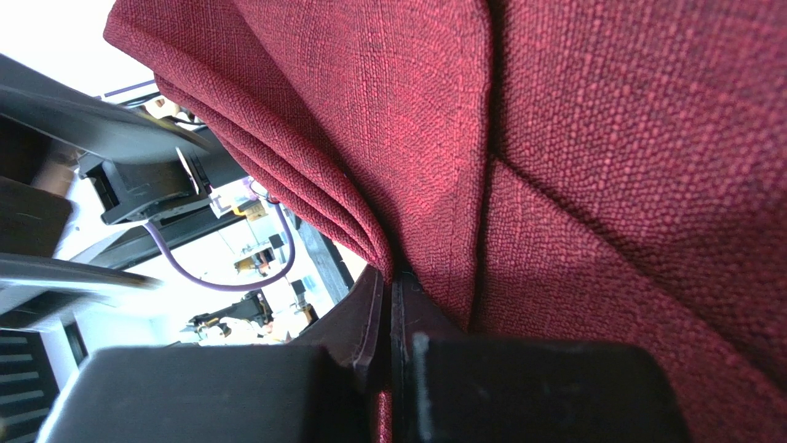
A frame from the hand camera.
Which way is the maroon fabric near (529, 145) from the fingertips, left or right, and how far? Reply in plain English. Measured sideways from the fingers, the position of the maroon fabric near (529, 145) is 2.9 centimeters right.
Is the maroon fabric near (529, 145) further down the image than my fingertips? No.
